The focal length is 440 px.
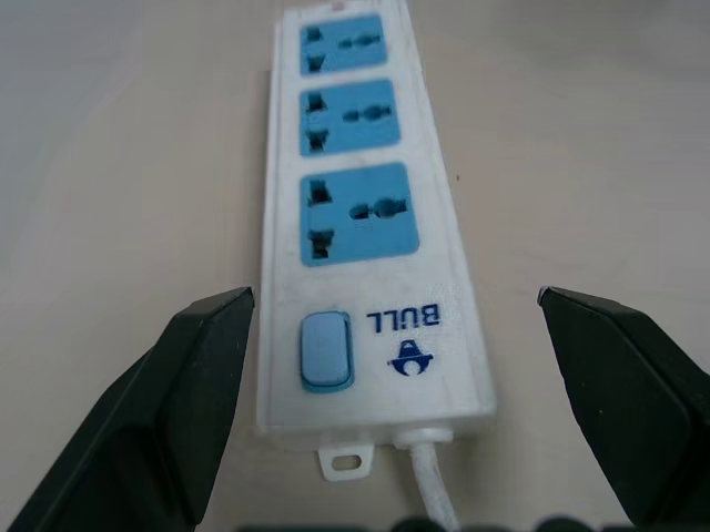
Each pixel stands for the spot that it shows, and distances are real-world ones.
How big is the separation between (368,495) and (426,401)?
0.041m

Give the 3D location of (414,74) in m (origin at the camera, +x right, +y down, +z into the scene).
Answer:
(0.022, -0.072, 0.161)

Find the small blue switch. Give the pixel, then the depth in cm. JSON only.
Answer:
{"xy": [327, 350], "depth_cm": 11.3}

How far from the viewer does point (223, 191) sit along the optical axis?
0.613 feet

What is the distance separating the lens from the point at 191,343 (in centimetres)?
7.1

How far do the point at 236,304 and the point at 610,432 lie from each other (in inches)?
2.94

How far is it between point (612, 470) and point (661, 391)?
0.84 inches

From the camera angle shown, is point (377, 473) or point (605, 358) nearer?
point (605, 358)

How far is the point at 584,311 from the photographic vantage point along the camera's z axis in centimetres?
8.6

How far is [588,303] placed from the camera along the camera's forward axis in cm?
8.7

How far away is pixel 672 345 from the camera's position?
0.233 feet

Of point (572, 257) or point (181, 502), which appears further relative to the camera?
point (572, 257)

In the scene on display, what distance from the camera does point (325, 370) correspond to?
0.111 meters

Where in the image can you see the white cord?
(429,499)

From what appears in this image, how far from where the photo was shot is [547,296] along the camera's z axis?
10.1 cm

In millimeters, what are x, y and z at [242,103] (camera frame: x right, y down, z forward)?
(-54, -79, 210)

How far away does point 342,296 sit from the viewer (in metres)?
0.122

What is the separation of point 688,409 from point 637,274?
0.325 feet

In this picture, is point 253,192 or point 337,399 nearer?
point 337,399
